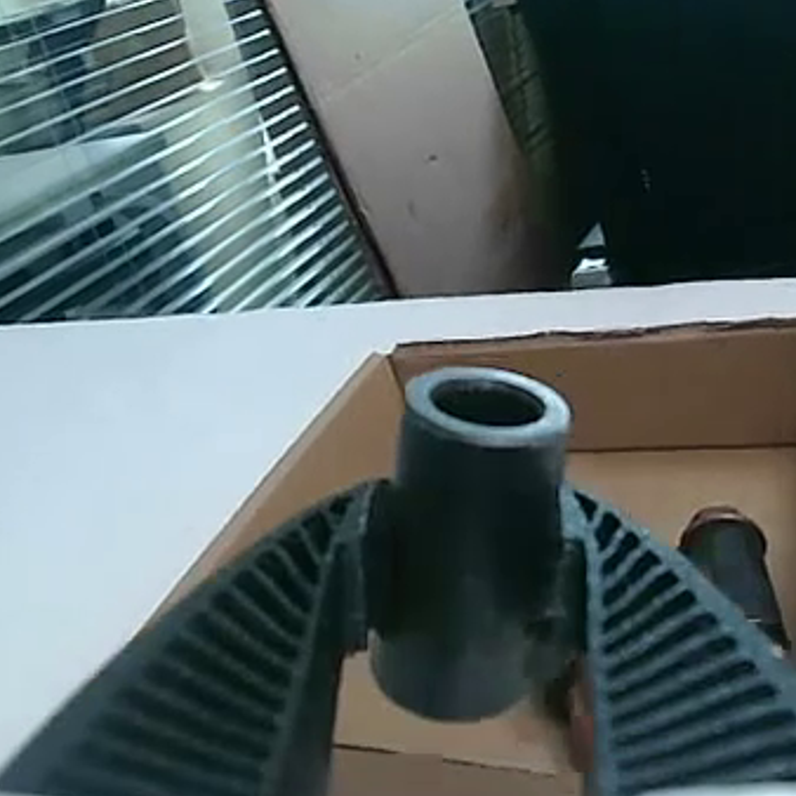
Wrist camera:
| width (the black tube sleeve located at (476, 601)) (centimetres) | 2 |
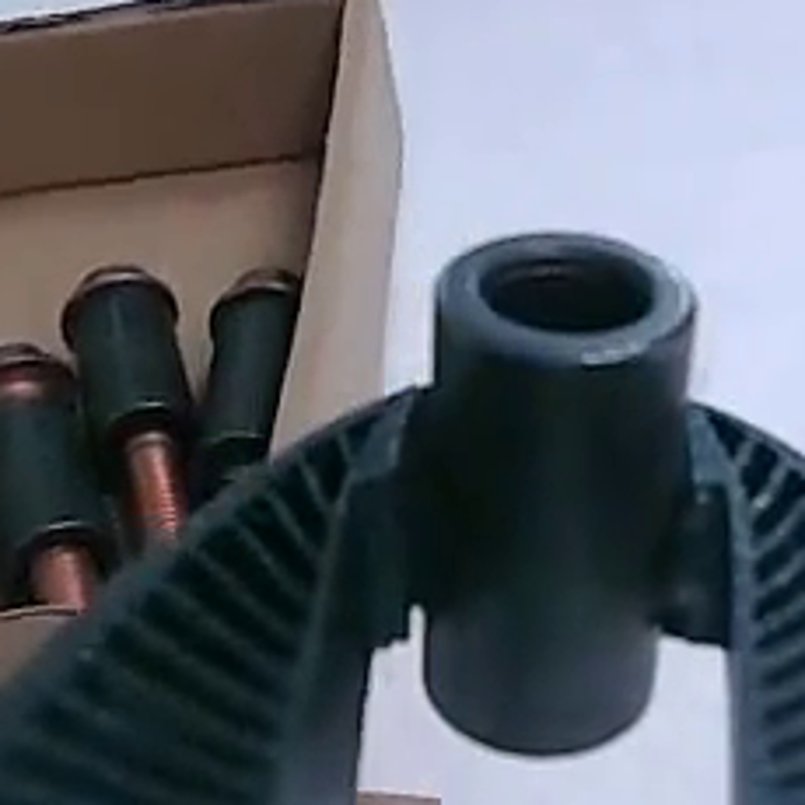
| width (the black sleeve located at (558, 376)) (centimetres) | 2 |
